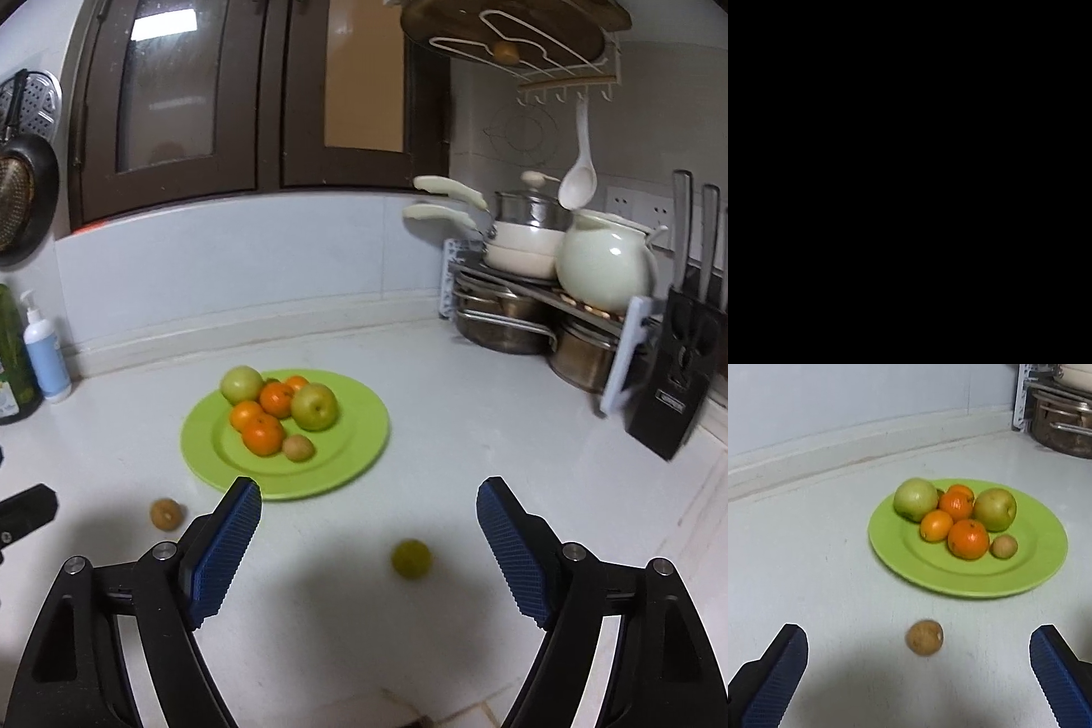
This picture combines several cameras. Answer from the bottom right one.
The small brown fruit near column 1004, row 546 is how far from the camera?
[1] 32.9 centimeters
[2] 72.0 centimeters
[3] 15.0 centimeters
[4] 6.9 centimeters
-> 1
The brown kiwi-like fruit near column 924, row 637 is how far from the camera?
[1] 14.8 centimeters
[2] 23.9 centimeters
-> 2
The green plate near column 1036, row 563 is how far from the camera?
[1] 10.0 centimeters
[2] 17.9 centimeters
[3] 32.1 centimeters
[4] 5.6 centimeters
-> 3
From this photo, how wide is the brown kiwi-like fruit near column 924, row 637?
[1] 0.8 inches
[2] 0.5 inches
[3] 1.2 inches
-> 3
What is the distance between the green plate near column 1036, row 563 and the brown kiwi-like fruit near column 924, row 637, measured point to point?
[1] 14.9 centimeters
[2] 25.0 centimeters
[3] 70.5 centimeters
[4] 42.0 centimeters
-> 1
